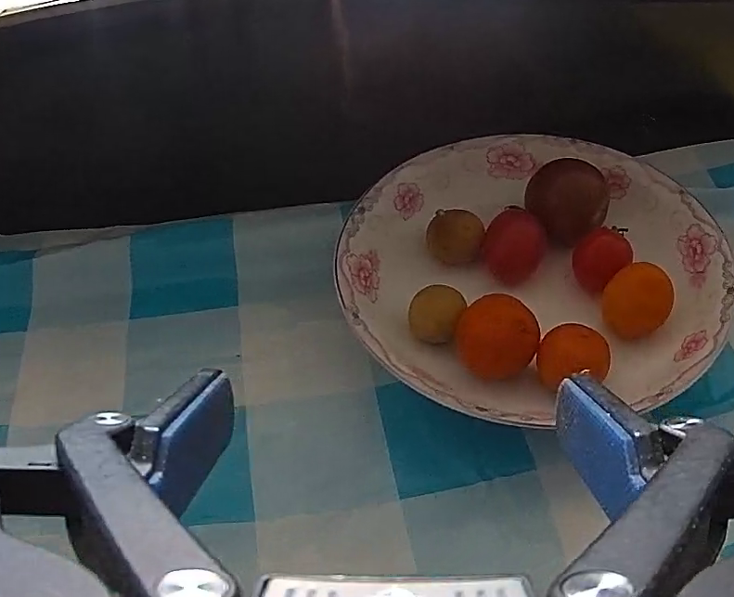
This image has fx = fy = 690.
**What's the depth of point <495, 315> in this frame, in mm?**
Roughly 264 millimeters.

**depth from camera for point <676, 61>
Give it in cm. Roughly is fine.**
Roughly 33 centimeters.

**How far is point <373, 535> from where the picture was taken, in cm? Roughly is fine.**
Roughly 24 centimeters.

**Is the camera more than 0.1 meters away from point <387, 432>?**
Yes.

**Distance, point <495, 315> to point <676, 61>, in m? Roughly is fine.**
Roughly 0.18 meters.

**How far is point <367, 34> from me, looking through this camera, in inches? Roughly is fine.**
Roughly 11 inches.

